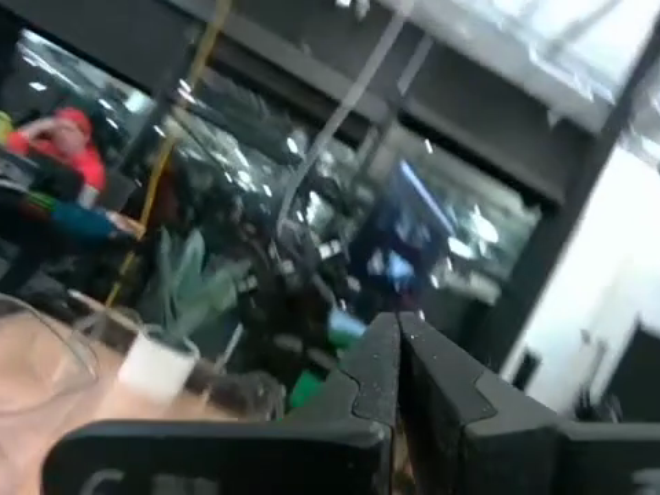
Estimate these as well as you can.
how far away is pixel (179, 299) from the camera in this shot
Give it in feet. No need to be exact. Spell it out.
=> Two feet
Is pixel (168, 63) more than 20 feet from where the picture was taken?
=> No
Less than 27 feet from the camera: is that where pixel (426, 40) is?
=> Yes
Report the depth value at pixel (164, 44). Give it in feet. No need to be exact. Spell it out.
=> Eleven feet
Work out how far pixel (84, 270) is from the camera's viewpoint. Give it in feet. No need to be exact. Spell it out.
=> Eight feet
Order pixel (382, 296) and pixel (245, 150) by distance to the camera: which is closest?
=> Pixel (382, 296)
